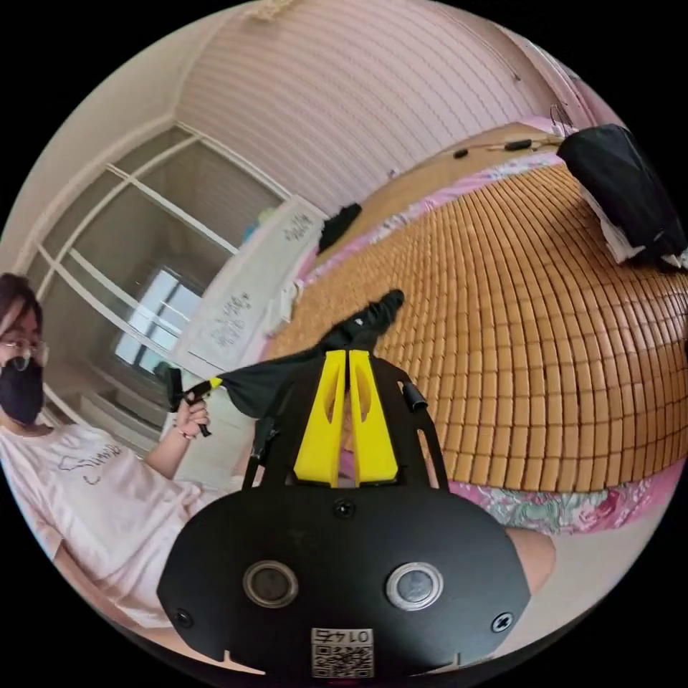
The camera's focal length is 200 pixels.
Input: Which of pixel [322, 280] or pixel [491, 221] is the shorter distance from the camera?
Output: Pixel [491, 221], I think.
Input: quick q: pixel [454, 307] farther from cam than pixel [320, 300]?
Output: no
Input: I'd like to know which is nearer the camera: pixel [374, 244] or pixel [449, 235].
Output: The nearer one is pixel [449, 235].
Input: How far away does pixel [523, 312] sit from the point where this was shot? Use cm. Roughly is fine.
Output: I'd say 25 cm.
